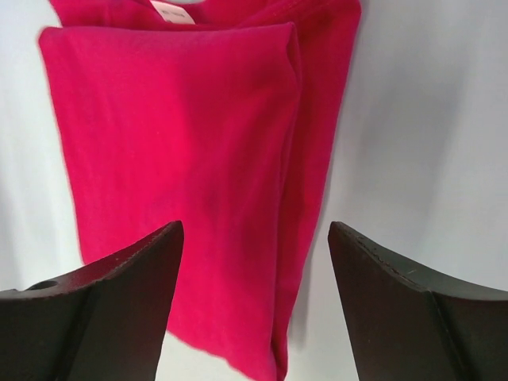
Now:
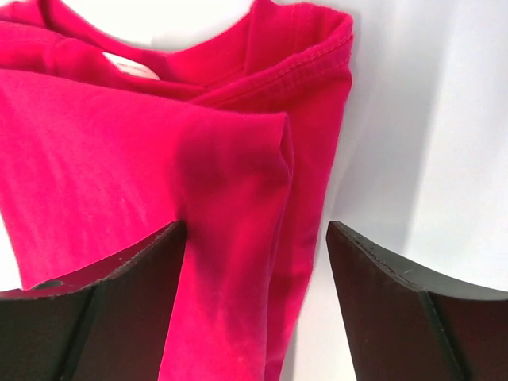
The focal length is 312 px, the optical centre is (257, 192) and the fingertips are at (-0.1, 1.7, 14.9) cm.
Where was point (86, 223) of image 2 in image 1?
[130, 158]
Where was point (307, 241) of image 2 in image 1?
[319, 165]
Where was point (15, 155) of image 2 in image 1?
[76, 102]
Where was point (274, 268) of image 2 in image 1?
[284, 189]
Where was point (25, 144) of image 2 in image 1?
[84, 90]
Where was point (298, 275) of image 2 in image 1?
[309, 202]
